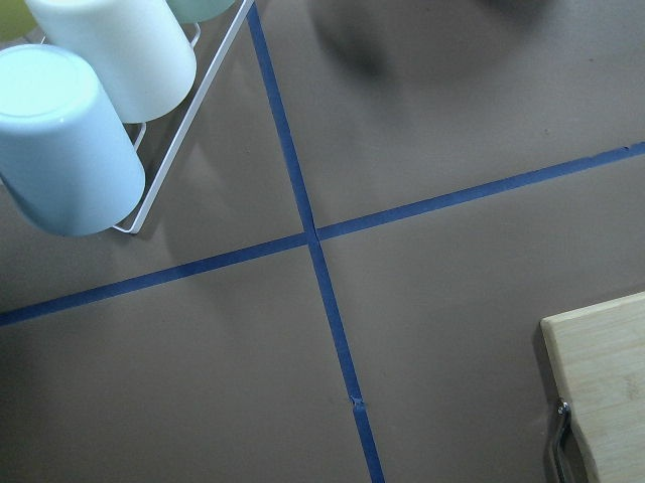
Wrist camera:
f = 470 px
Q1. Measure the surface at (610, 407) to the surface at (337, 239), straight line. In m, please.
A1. about 0.242 meters

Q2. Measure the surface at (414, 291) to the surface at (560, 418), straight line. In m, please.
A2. about 0.147 meters

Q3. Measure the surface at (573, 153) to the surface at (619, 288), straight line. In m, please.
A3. about 0.113 meters

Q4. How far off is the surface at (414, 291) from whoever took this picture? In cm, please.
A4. about 36.6 centimeters

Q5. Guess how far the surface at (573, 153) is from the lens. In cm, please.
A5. about 37.5 centimeters

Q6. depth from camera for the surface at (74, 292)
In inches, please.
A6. about 14.2 inches

